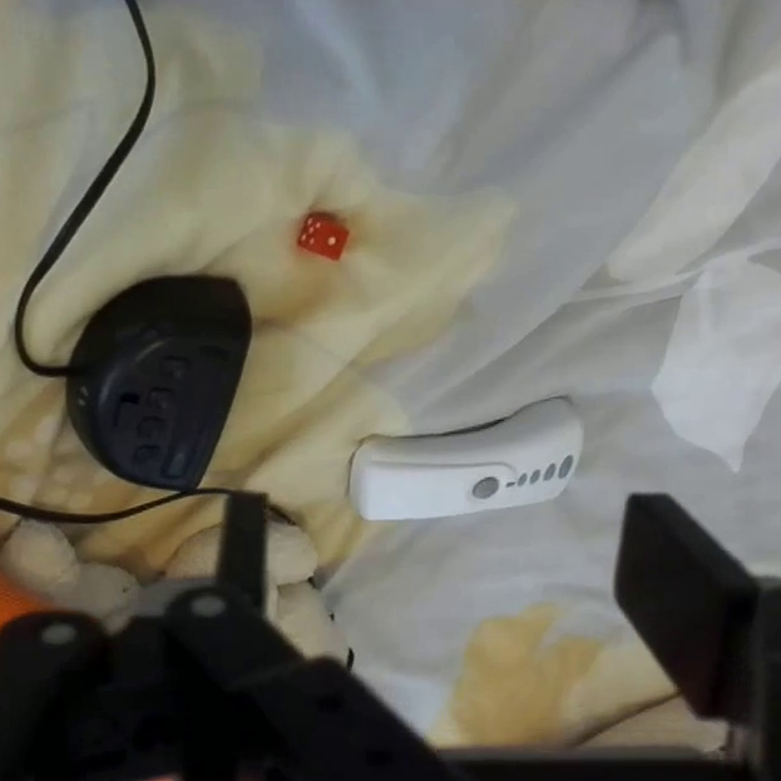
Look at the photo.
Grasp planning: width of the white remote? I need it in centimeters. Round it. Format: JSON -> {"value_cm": 5}
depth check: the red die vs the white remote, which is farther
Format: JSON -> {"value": "white remote"}
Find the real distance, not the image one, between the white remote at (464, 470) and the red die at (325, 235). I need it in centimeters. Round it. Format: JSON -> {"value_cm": 16}
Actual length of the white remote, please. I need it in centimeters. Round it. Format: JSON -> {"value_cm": 13}
